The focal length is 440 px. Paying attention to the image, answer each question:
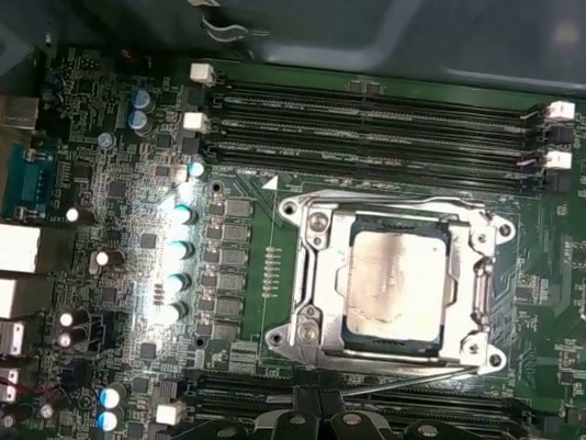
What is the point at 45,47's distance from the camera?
14.9 centimetres

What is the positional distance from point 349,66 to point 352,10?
0.040 metres

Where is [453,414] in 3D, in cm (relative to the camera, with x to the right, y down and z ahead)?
(6.9, 8.3, 18.4)

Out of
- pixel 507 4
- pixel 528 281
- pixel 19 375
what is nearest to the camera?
pixel 507 4

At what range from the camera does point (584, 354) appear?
190 millimetres

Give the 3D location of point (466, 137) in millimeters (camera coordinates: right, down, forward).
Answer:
(77, -36, 192)

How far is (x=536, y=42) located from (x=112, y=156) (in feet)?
0.576

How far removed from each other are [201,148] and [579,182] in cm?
16.8

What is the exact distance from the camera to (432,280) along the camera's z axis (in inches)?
7.18

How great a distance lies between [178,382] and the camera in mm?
167

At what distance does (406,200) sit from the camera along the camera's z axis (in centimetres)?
19.0

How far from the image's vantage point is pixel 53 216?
0.614 feet

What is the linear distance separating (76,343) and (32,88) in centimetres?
11.1

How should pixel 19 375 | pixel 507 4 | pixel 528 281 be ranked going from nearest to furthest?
pixel 507 4 → pixel 19 375 → pixel 528 281

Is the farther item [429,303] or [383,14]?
[429,303]

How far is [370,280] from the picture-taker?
0.596 feet

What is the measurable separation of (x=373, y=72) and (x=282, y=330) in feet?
0.398

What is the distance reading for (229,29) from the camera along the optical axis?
171mm

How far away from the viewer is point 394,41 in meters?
0.170

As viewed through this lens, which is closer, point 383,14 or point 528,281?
point 383,14

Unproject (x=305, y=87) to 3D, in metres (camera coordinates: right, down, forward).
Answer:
(0.006, -0.058, 0.191)

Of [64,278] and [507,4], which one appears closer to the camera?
[507,4]

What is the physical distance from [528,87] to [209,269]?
163 millimetres
